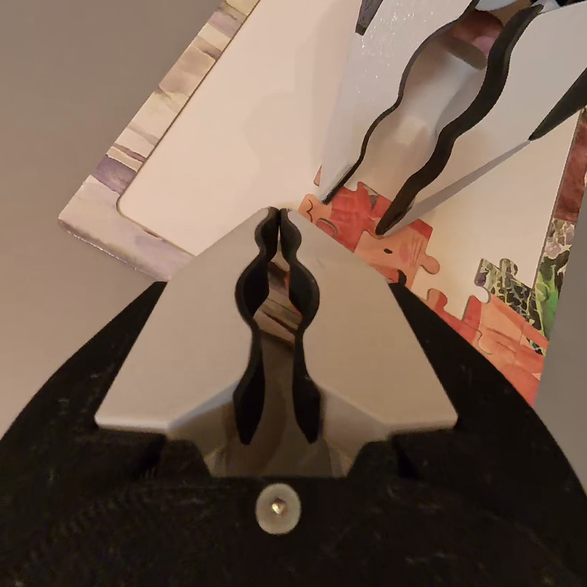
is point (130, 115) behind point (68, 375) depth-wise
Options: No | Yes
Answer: Yes
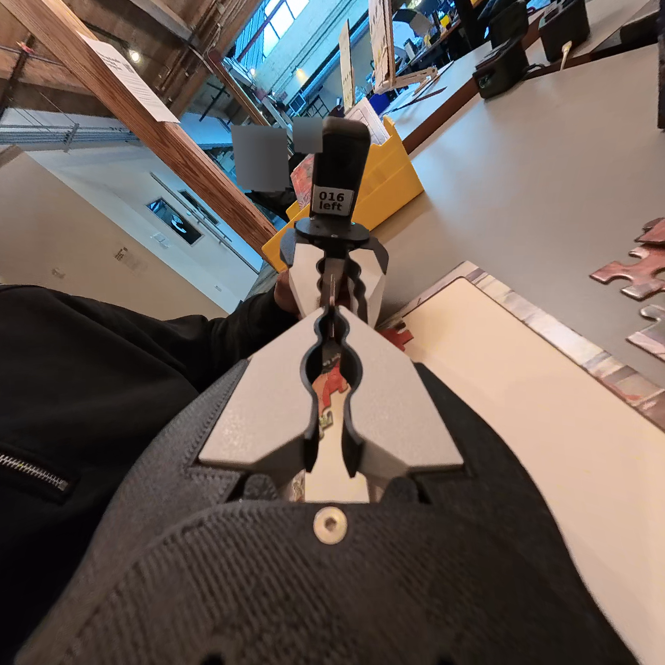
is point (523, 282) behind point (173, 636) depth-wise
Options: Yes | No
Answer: Yes
